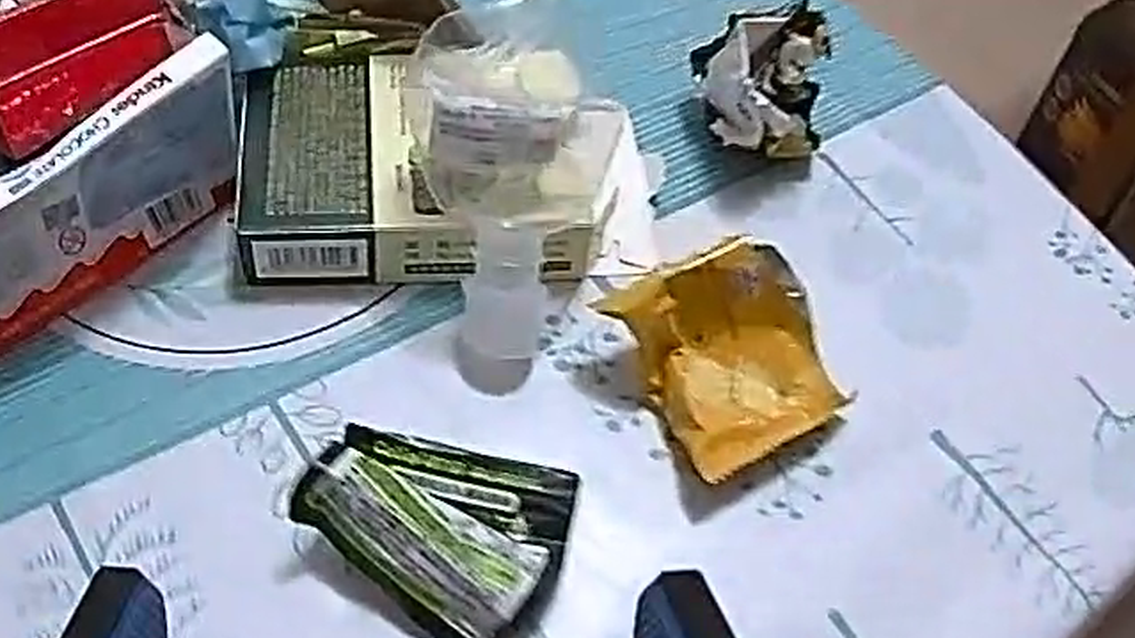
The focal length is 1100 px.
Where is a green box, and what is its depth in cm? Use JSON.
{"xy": [311, 178], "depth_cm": 40.3}
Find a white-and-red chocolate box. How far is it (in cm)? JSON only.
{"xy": [27, 249], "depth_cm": 37.1}
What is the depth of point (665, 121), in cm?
47.1
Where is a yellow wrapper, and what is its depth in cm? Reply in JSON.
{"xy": [729, 347], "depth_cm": 37.8}
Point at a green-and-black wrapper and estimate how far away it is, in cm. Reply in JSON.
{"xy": [444, 534], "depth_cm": 33.0}
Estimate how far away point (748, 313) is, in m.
0.38
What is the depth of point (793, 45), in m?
0.41
